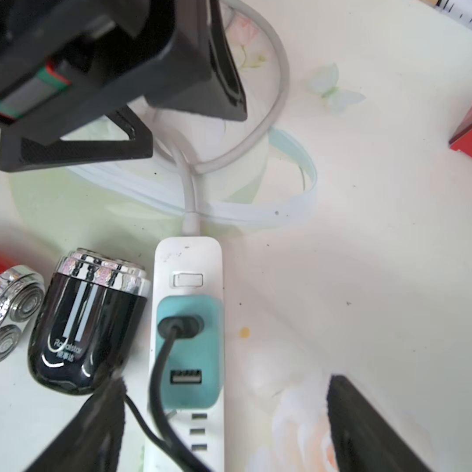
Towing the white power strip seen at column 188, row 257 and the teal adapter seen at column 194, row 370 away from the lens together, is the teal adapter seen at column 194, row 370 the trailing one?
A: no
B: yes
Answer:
B
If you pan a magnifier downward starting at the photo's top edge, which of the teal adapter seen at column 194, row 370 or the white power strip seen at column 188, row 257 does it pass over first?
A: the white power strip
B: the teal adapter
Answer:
A
